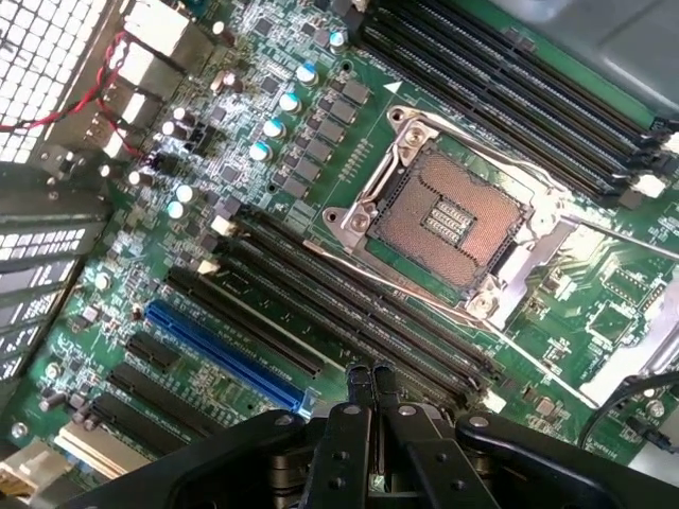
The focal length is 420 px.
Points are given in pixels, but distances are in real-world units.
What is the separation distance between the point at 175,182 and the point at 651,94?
0.220 m

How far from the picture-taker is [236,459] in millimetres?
87

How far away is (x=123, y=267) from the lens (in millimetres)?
214

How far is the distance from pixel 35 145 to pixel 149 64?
0.057 metres

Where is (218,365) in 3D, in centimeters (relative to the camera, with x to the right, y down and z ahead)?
(-6.3, 5.5, 21.7)

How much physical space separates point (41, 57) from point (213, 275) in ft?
0.335

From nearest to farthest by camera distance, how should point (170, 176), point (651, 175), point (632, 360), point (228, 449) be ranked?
point (228, 449)
point (632, 360)
point (651, 175)
point (170, 176)

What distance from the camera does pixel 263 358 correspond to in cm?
21.4

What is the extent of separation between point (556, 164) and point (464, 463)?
0.154 metres

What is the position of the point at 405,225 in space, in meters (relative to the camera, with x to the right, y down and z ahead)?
(0.032, -0.016, 0.197)

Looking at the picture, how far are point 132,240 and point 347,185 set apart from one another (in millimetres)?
113

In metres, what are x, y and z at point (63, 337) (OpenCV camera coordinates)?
(-0.147, 0.042, 0.221)

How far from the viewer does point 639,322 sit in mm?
195

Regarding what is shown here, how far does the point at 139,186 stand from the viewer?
0.671ft

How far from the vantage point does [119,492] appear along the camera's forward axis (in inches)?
2.90

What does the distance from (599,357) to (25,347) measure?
0.288 metres

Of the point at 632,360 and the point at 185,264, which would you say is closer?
the point at 632,360

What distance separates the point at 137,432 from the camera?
214 millimetres

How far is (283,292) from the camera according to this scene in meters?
0.204

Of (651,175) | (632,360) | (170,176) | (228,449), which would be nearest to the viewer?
(228,449)

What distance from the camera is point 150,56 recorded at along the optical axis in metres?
0.173

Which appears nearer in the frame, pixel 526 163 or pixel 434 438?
pixel 434 438

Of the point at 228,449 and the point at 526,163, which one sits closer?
the point at 228,449
